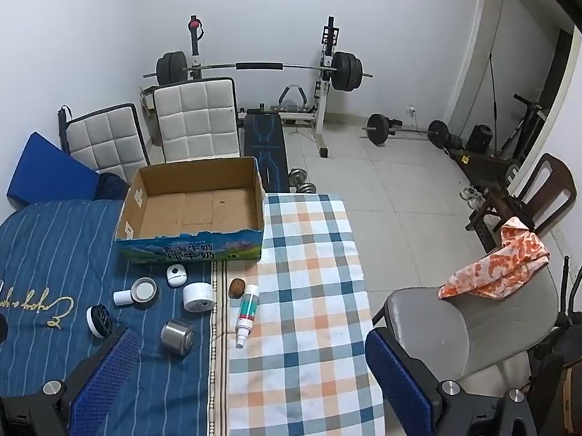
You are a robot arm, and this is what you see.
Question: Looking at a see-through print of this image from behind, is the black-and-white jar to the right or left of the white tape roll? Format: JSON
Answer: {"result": "right"}

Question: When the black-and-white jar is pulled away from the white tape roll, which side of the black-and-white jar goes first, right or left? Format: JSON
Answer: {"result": "left"}

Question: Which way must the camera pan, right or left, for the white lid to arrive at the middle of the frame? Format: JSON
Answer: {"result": "left"}

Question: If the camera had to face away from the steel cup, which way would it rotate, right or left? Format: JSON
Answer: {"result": "right"}

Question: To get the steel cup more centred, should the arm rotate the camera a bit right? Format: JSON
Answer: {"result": "no"}

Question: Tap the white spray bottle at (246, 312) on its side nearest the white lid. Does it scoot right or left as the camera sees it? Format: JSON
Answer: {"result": "right"}

